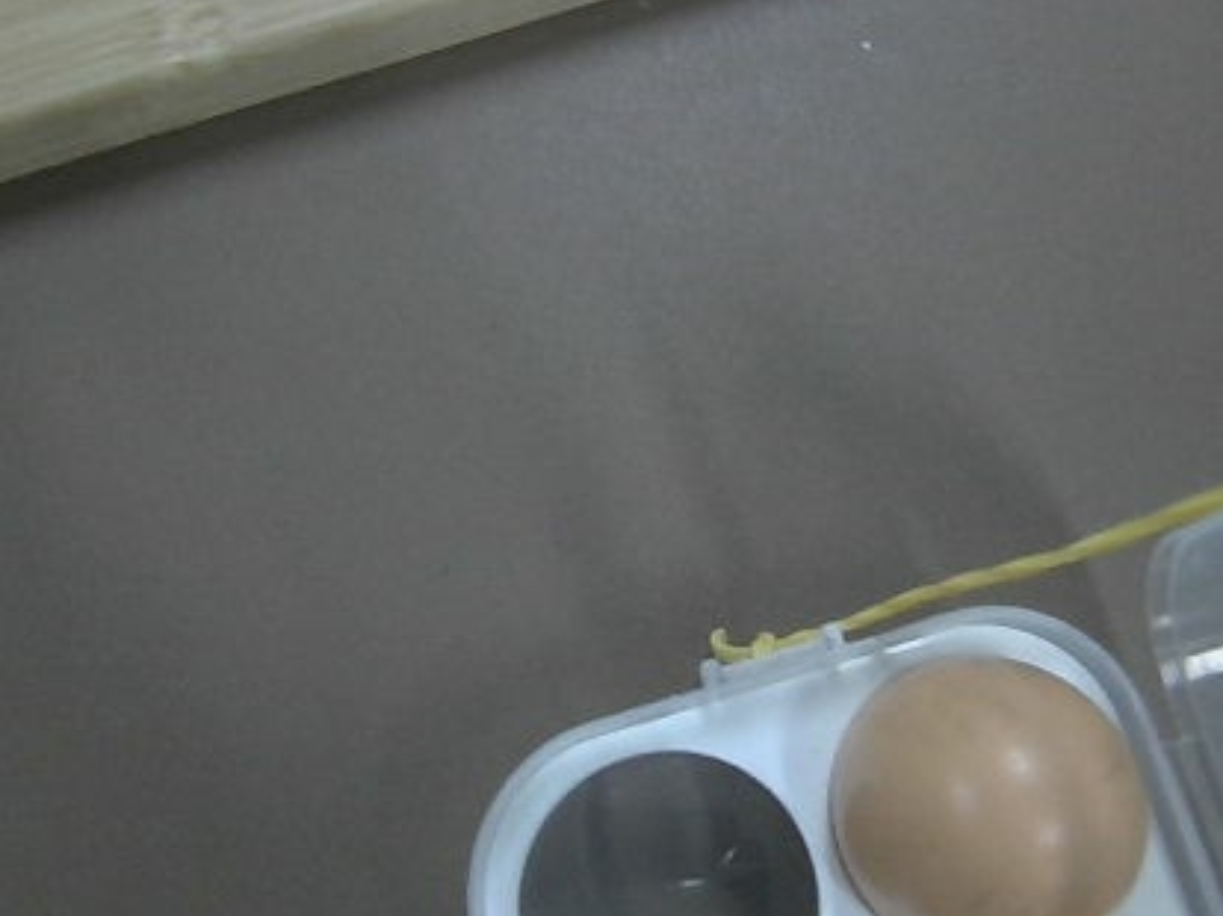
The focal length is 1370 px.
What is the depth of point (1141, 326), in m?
0.259
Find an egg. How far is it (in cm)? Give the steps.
Location: (988, 805)
Edge pixels: (833, 768), (1141, 852)
Size in pixels = sqrt((1141 - 833)**2 + (852 - 768)**2) = 319 px
Actual size ~ 4.3 cm
Depth = focal length * actual size / size in pixels = 1370 * 4.3 / 319 = 18.5 cm
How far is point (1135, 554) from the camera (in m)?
0.247
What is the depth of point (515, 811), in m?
0.194
